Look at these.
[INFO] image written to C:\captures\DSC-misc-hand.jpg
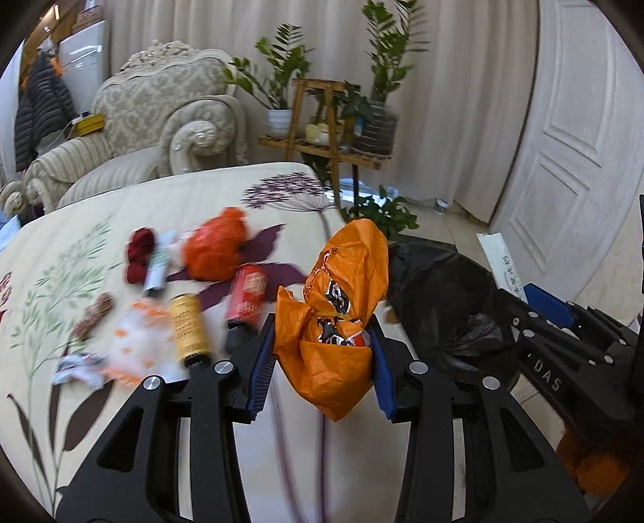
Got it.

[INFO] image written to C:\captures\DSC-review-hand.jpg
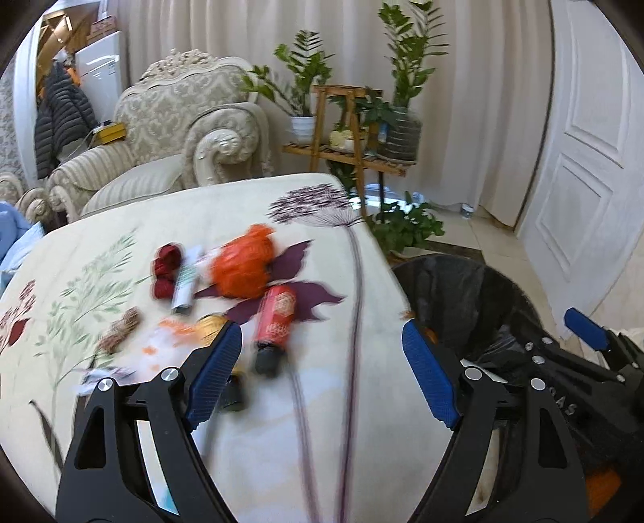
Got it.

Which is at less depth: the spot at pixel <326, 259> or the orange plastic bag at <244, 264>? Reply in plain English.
The spot at pixel <326, 259> and the orange plastic bag at <244, 264> differ in depth, and the closer of them is the orange plastic bag at <244, 264>.
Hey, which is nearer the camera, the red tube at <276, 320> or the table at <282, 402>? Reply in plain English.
Comparing the red tube at <276, 320> with the table at <282, 402>, the nearer to the camera is the table.
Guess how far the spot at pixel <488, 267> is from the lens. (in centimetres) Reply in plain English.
The depth of the spot at pixel <488, 267> is 33.3 centimetres.
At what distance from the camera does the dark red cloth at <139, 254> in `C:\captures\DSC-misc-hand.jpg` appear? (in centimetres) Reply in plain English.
The dark red cloth at <139, 254> in `C:\captures\DSC-misc-hand.jpg` has a depth from the camera of 19.1 centimetres.
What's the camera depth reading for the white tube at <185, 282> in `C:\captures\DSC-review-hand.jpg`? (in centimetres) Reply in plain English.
Along the camera's viewing axis, the white tube at <185, 282> in `C:\captures\DSC-review-hand.jpg` is 20.8 centimetres out.
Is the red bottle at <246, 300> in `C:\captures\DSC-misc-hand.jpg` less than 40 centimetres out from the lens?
Yes
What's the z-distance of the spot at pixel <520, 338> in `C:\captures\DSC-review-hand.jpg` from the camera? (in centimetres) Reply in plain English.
From where the picture was taken, the spot at pixel <520, 338> in `C:\captures\DSC-review-hand.jpg` is about 27.4 centimetres away.
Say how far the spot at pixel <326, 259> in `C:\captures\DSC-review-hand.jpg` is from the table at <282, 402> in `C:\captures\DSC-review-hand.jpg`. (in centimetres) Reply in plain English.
As the crow flies, the spot at pixel <326, 259> in `C:\captures\DSC-review-hand.jpg` to the table at <282, 402> in `C:\captures\DSC-review-hand.jpg` is 14.1 centimetres.
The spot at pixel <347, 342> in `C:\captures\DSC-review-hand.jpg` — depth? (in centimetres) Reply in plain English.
The spot at pixel <347, 342> in `C:\captures\DSC-review-hand.jpg` is at a depth of 17.3 centimetres.
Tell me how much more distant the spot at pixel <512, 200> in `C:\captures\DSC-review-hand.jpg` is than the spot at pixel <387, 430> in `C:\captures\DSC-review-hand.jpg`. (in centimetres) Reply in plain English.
From the camera, the spot at pixel <512, 200> in `C:\captures\DSC-review-hand.jpg` is more distant than the spot at pixel <387, 430> in `C:\captures\DSC-review-hand.jpg` by 116.3 centimetres.
